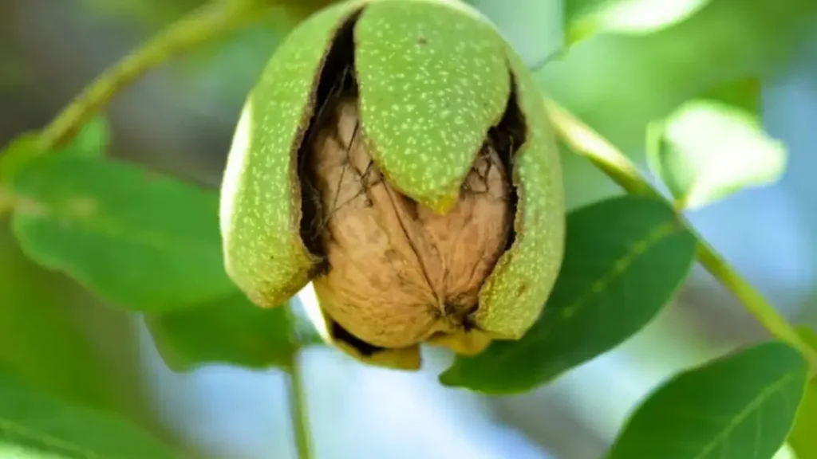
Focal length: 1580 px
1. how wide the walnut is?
Best guess: 3.2 cm.
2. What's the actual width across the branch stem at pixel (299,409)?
Roughly 0.3 cm.
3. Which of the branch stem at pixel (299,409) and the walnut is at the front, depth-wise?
It's the walnut.
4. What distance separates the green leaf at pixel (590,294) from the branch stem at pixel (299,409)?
5.8 cm or so.
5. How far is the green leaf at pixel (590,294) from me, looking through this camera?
Maybe 24.4 cm.
